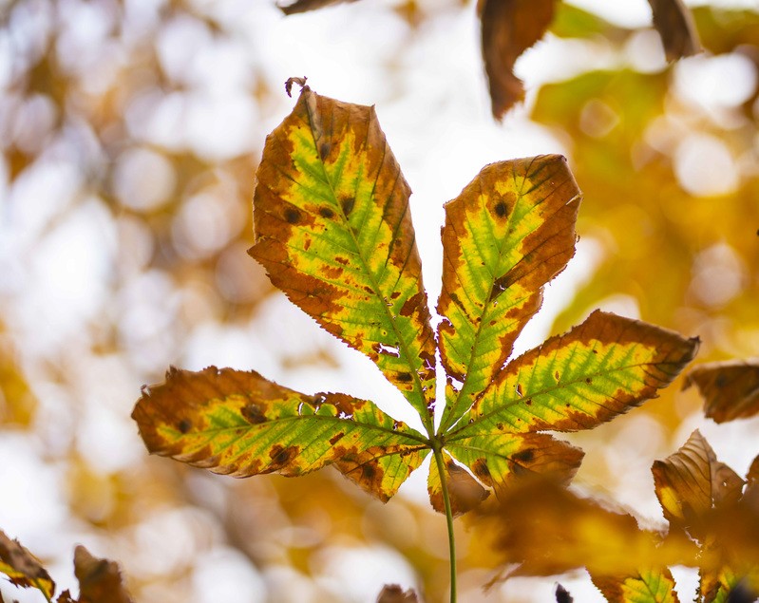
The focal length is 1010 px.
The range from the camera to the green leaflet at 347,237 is 41 centimetres.
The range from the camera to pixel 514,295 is 42 centimetres.
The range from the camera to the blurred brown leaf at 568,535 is 39 centimetres.
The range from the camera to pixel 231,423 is 41 centimetres.
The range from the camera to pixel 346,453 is 43 centimetres.
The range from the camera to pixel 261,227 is 41 centimetres.
